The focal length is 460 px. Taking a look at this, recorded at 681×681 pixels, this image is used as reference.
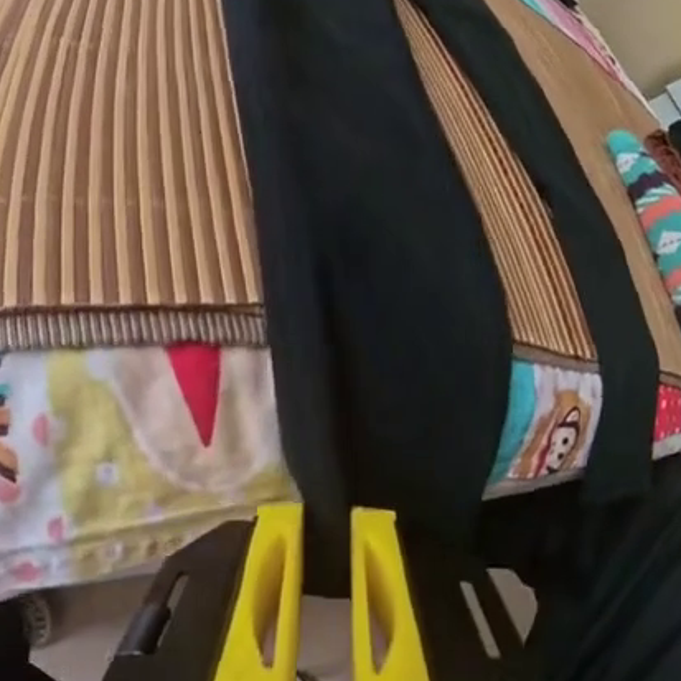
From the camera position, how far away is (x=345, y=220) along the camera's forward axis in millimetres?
210

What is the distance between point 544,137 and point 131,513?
1.533ft

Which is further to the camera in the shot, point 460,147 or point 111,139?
point 460,147

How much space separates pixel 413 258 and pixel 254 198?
0.250 feet

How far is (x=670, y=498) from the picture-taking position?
0.423 m

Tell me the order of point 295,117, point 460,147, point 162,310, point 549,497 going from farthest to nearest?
1. point 549,497
2. point 460,147
3. point 295,117
4. point 162,310

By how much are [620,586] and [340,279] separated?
0.407 meters

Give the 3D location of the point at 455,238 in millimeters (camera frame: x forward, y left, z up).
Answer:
(237, -57, 53)

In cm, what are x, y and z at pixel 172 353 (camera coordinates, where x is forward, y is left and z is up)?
(14.8, 5.4, -0.2)

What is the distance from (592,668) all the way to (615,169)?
658 mm

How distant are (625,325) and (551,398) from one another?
0.501ft

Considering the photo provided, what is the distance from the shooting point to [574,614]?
1.209 ft

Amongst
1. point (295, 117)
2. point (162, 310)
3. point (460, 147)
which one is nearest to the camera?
point (162, 310)

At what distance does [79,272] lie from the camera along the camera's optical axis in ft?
0.457

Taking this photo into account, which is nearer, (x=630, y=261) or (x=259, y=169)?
(x=259, y=169)

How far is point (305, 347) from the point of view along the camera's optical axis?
0.534 feet

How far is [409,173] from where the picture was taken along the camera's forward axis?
244 mm

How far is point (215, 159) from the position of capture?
0.191m

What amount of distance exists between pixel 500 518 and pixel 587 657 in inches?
6.88

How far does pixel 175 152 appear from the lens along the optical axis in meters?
0.181

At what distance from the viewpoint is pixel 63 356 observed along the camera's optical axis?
0.422 feet

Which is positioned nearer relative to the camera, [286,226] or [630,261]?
[286,226]

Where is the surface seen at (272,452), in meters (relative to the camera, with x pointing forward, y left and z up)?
(0.165, 0.025, -0.040)
